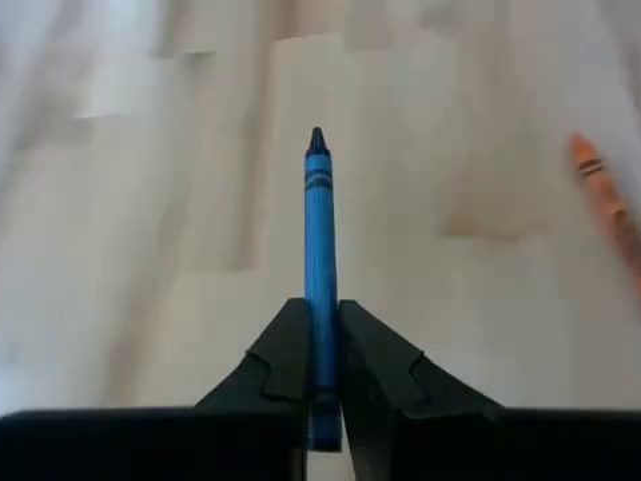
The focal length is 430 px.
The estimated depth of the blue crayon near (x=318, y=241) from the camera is 108mm.
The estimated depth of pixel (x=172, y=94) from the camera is 264mm.
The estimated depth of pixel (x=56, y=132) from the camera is 267mm.
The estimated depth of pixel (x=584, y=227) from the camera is 188mm.
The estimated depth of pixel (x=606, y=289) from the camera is 176mm.
